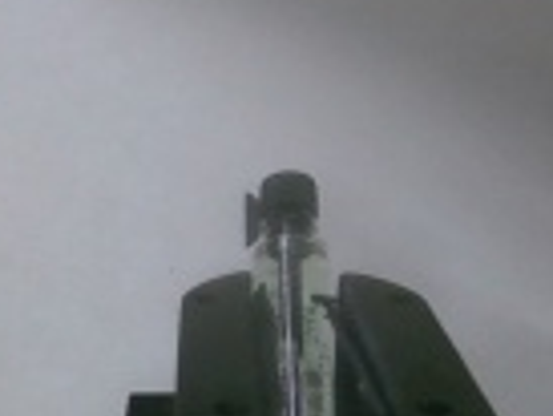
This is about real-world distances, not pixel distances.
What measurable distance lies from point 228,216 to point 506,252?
0.04 meters

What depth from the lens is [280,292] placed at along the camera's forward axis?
9.9 centimetres

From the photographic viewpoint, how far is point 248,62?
168mm

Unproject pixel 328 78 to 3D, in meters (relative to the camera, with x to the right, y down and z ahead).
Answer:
(0.009, -0.023, 0.163)

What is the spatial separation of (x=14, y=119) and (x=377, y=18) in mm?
71

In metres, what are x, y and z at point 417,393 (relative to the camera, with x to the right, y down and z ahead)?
(0.012, 0.016, 0.077)

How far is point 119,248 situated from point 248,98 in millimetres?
38

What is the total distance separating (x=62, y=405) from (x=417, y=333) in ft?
0.22

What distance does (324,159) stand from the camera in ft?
0.50

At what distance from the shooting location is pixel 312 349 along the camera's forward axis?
0.09 metres

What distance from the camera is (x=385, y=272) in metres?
0.14

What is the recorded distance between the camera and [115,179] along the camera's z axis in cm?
15.5

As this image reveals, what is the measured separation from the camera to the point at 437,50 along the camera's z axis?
16.5cm

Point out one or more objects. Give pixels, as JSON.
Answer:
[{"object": "small clear glass vial", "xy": [296, 337]}]

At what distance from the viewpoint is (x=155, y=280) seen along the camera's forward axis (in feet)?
0.47
